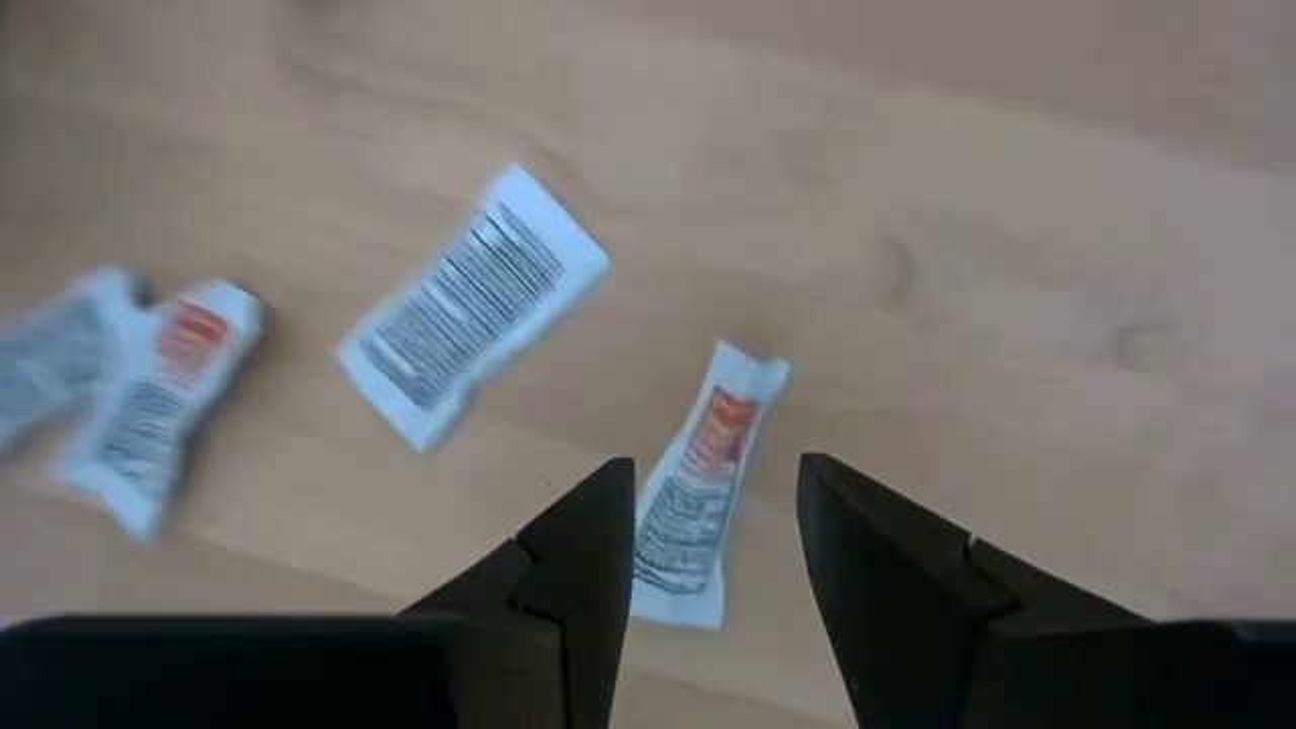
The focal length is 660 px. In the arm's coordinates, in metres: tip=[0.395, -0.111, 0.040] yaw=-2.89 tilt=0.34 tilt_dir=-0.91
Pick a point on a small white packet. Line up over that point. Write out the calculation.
Small white packet: pixel (187, 341)
Spot straight below the gripper: (719, 446)
Gap right in the picture ≈ -0.124 m
Gap up in the picture ≈ 0.023 m
Picture right, in the arm's axes = (cos(yaw), sin(yaw)) = (cos(-2.89), sin(-2.89)) = (-0.969, -0.249)
Picture up, in the arm's axes = (-sin(yaw), cos(yaw)) = (0.249, -0.969)
Move = gap right × picture right + gap up × picture up = -0.124 × (-0.969, -0.249) + 0.023 × (0.249, -0.969) = (0.126, 0.009) m
Target = tip + move = (0.395, -0.111) + (0.126, 0.009) = (0.521, -0.102) m
Distance to move = √(0.126² + 0.009²) = 0.126 m
Lined up already (within 0.02 m)? 0.126 ≥ 0.02, so no
